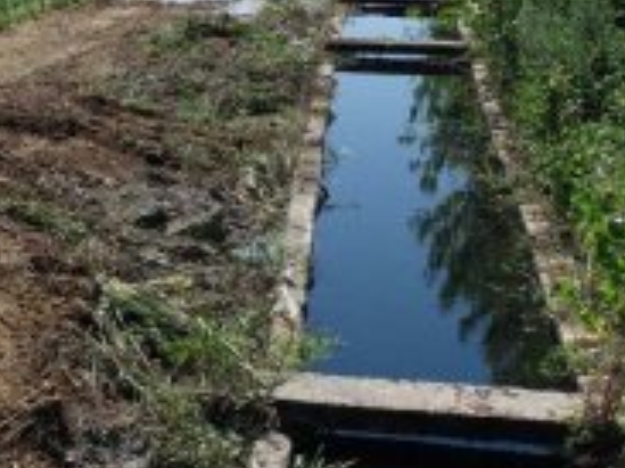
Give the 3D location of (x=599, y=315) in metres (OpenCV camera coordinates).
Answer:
(1.46, 0.42, 8.41)

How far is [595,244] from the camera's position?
7.87 m

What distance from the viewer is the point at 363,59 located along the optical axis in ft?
68.0

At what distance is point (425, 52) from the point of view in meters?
21.0

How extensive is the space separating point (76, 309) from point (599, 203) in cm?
316

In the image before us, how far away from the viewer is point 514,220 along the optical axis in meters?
14.2

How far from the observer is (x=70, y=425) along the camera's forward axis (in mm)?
8117

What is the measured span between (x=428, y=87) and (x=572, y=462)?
1214cm

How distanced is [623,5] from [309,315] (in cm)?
747

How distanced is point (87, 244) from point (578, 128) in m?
4.59

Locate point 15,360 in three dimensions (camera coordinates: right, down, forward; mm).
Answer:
(-1690, 730, 8540)

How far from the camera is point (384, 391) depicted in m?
9.15

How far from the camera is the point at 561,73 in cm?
1445

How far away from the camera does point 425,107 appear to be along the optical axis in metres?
19.5

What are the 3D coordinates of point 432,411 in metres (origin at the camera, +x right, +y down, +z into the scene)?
(0.66, 1.02, 9.03)

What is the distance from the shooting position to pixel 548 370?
955cm

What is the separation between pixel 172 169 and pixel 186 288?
3.31m
